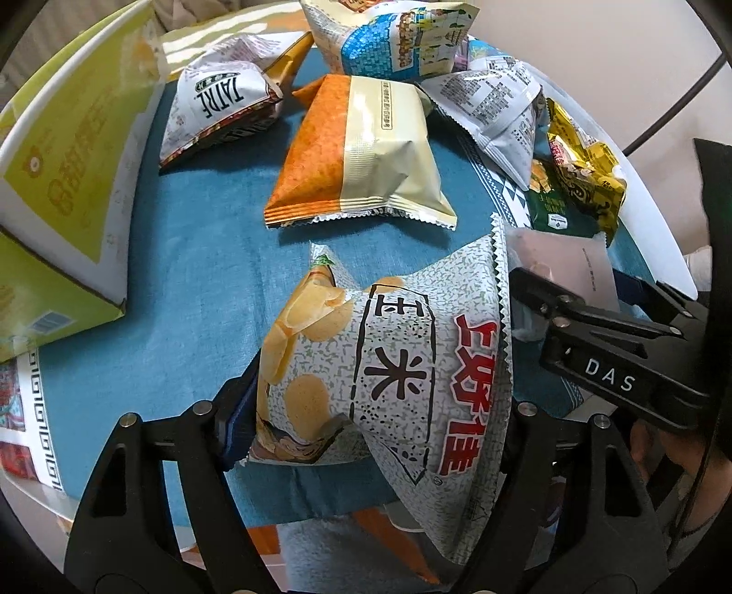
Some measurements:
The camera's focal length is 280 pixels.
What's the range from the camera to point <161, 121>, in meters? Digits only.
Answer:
0.186
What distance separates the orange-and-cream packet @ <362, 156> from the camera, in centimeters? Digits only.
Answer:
13.6
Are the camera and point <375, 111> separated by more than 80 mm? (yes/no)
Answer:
yes
